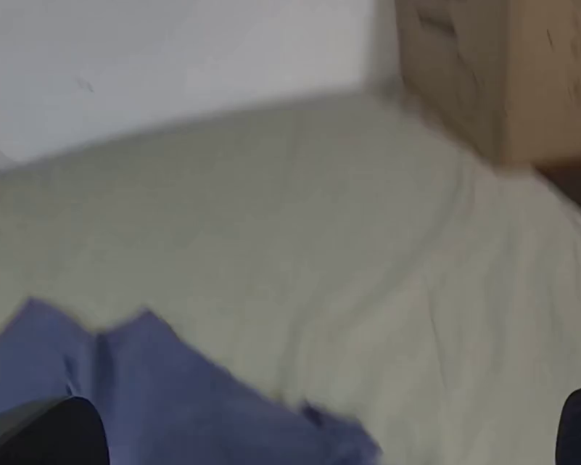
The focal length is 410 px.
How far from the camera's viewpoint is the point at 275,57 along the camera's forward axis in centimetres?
108.6

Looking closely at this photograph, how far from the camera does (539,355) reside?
36.1 cm

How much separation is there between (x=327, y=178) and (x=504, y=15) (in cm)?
40.1

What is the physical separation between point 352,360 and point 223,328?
15.4 centimetres

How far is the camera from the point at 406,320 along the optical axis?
436mm

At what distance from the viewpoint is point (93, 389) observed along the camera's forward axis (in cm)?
41.3

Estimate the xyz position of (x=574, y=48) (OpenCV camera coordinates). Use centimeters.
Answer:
(45.6, -29.3, 51.6)

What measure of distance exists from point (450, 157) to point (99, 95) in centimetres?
97.3

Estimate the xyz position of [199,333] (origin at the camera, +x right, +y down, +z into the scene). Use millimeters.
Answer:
(-107, 118, 469)

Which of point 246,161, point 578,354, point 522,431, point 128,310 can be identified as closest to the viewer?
point 522,431

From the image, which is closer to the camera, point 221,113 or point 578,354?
point 578,354

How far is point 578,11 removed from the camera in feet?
1.571

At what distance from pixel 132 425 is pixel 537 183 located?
26.42 inches

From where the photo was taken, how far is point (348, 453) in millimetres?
313

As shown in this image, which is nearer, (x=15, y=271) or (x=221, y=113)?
(x=15, y=271)

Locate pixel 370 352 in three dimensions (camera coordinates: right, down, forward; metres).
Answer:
(0.081, 0.124, 0.410)

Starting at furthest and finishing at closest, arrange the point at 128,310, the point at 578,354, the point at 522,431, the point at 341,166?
the point at 341,166, the point at 128,310, the point at 578,354, the point at 522,431

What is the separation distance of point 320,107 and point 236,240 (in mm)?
547

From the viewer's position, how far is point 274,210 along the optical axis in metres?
0.657

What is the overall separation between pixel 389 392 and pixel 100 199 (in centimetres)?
68.8

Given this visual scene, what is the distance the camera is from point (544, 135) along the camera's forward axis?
0.609m

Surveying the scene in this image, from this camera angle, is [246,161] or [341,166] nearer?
[341,166]

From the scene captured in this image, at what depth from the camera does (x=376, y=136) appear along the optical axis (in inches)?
32.65
